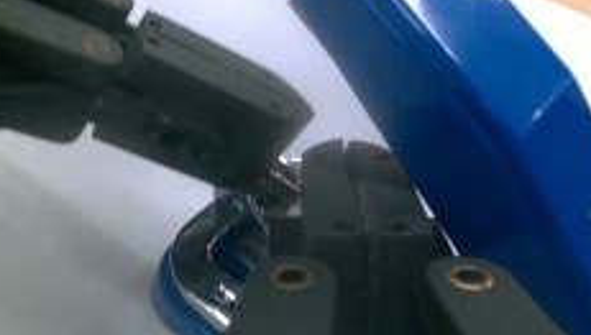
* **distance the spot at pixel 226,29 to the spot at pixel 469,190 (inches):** 6.7
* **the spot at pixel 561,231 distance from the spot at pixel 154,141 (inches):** 2.8
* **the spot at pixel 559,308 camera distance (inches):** 2.9
